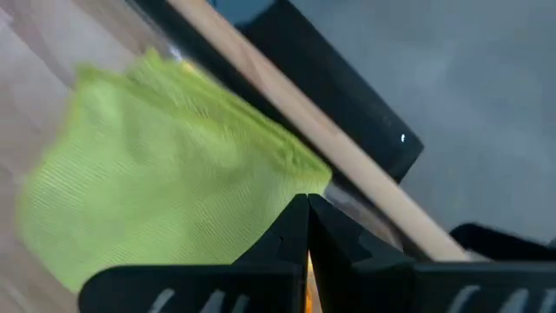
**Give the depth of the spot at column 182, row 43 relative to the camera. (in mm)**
246

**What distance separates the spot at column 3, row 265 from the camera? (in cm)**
24.4

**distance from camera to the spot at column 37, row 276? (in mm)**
242

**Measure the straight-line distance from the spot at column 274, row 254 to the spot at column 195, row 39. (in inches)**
9.2

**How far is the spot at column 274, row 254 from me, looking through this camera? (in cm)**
6.2

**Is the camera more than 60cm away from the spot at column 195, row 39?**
no

